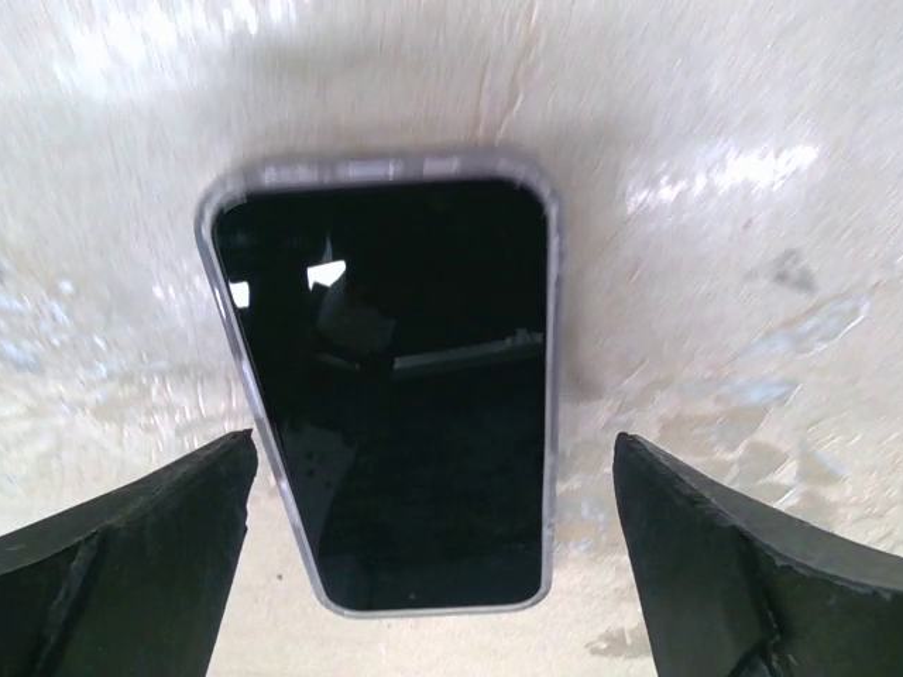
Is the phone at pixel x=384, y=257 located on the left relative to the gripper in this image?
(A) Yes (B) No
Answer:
(A)
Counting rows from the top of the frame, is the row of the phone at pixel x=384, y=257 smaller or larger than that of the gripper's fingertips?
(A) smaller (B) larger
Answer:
(A)
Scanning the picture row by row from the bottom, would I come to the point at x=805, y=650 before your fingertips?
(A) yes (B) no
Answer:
(A)
